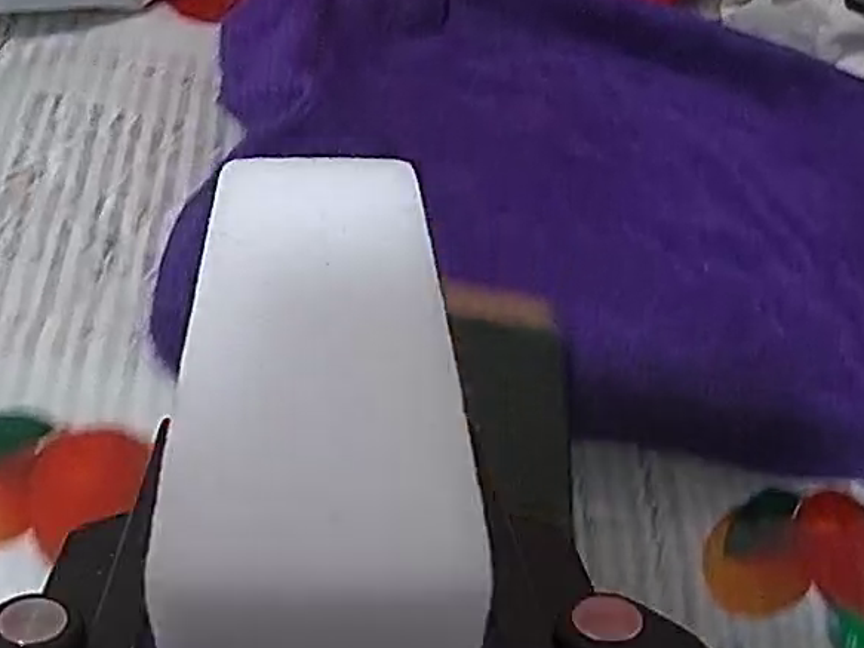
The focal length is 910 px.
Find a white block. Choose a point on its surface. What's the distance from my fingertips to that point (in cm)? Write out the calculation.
Where the fingertips would meet: at (313, 452), depth ≈ 13.1 cm
White block: at (316, 555), depth ≈ 7.5 cm
Ahead = object depth − fingertip depth = 7.5 − 13.1 = -5.6 cm
Right of the fingertips ≈ 0.0 cm
Down from the fingertips ≈ -0.5 cm
Straight-line distance = √(ahead² + right² + down²) = √((-5.6)² + 0.0² + (-0.5)²) = 5.6 cm
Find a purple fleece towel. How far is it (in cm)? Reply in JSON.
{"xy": [753, 239], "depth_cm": 35.0}
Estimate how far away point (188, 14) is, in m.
0.385
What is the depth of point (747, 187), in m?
0.370
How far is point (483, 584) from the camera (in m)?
0.074
